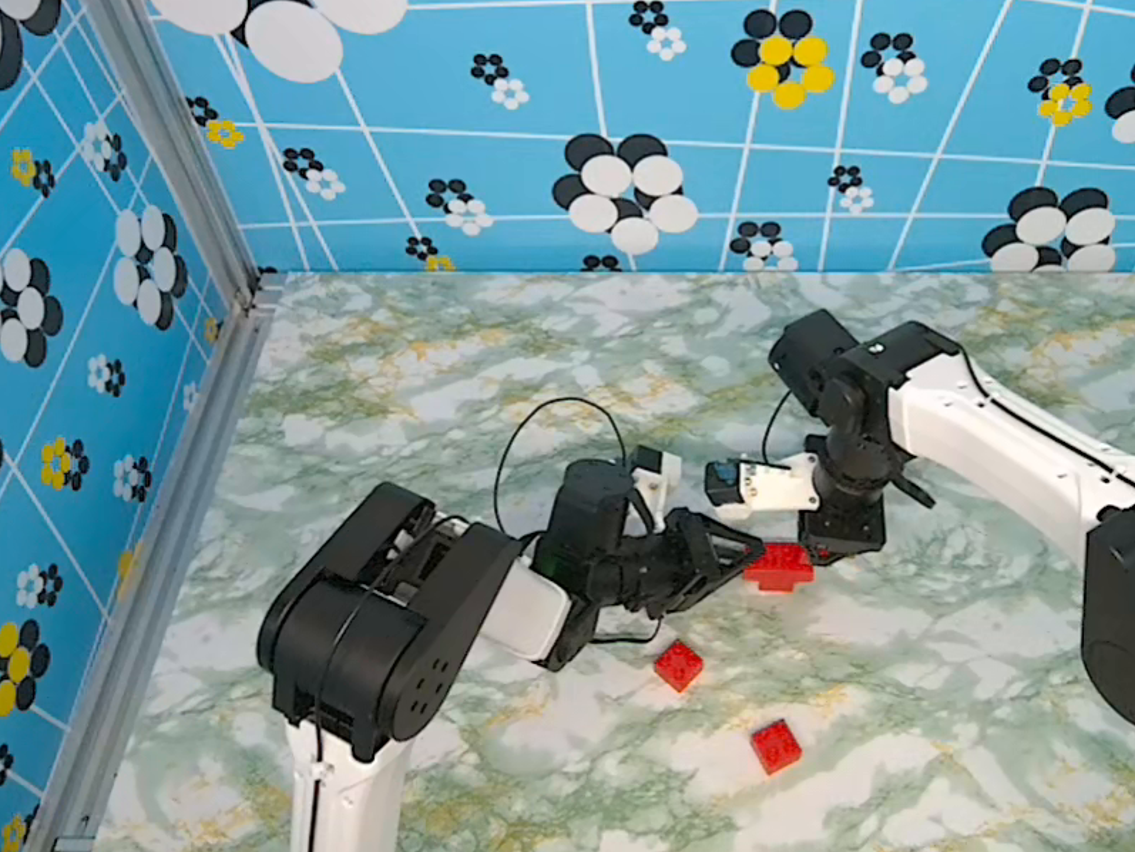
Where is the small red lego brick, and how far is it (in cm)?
(778, 750), 86.6 cm
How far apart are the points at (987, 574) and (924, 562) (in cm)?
5.9
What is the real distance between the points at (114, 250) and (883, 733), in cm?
84.8
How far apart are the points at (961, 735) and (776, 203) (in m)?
0.60
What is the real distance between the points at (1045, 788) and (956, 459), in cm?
36.8
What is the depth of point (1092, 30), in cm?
102.3
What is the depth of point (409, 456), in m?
1.08
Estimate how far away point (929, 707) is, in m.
0.91
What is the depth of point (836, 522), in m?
0.85
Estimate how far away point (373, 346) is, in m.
1.17
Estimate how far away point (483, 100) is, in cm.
108.2
